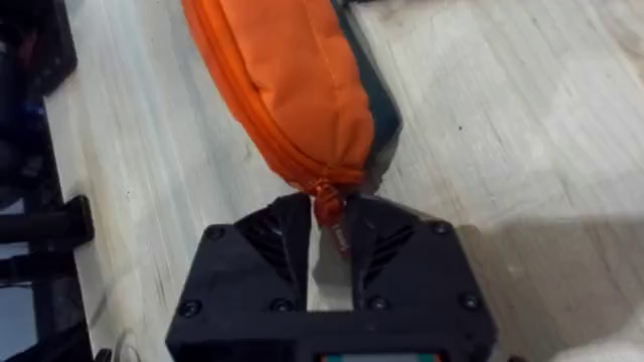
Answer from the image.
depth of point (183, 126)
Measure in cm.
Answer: 29.7 cm
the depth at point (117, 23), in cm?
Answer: 34.6 cm
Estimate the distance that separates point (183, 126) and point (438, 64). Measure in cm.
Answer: 20.1 cm
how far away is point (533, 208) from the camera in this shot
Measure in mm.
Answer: 178 mm
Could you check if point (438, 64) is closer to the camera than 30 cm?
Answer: yes
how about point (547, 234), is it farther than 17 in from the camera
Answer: no
